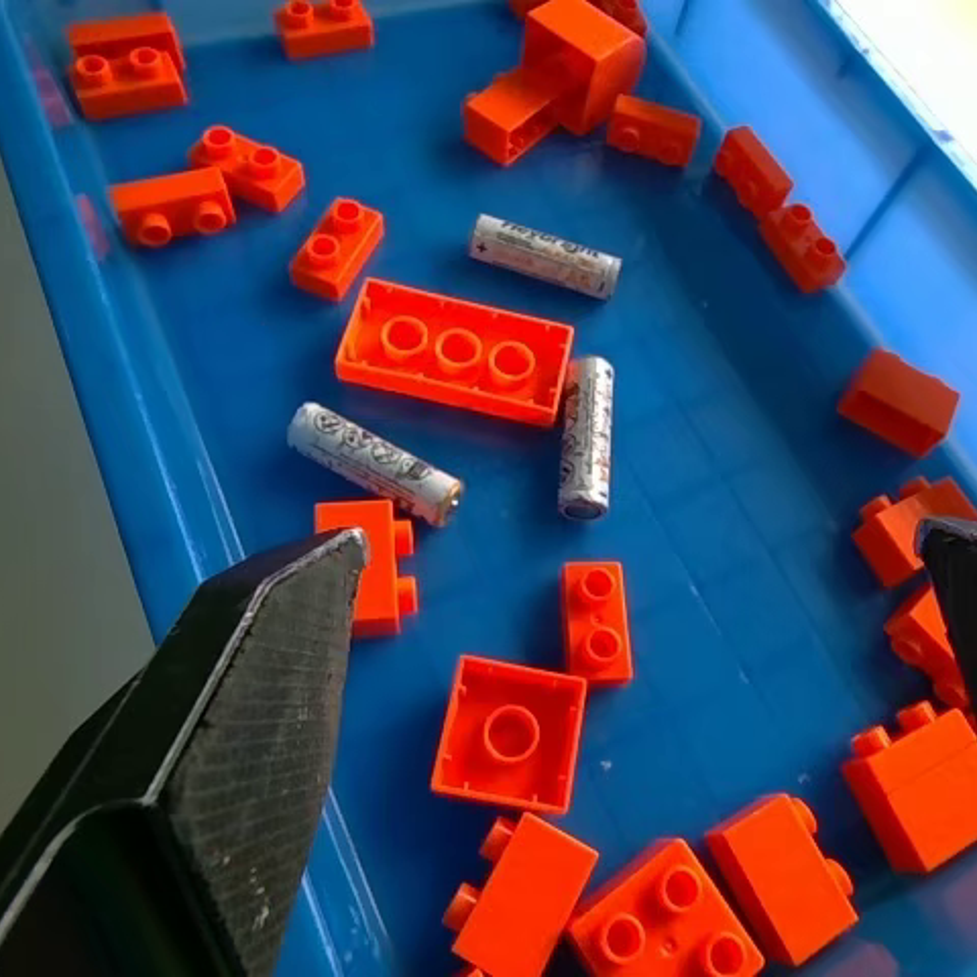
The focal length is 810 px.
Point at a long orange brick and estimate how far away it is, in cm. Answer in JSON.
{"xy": [450, 351], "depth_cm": 21.2}
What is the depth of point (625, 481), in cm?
21.4
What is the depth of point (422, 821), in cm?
16.7
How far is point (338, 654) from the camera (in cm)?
9.1
